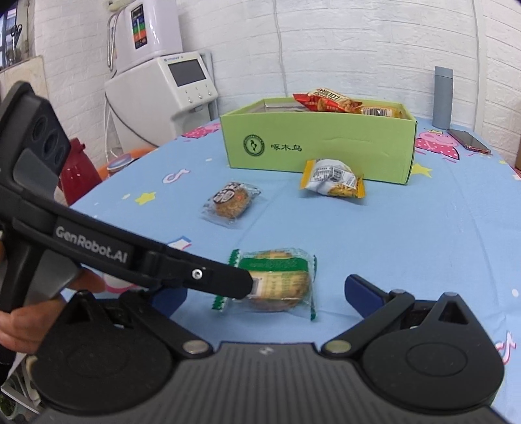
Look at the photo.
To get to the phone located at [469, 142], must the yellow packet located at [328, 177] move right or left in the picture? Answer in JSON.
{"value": "right"}
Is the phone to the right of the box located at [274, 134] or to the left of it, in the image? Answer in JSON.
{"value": "right"}
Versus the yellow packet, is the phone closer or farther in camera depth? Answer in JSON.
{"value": "farther"}
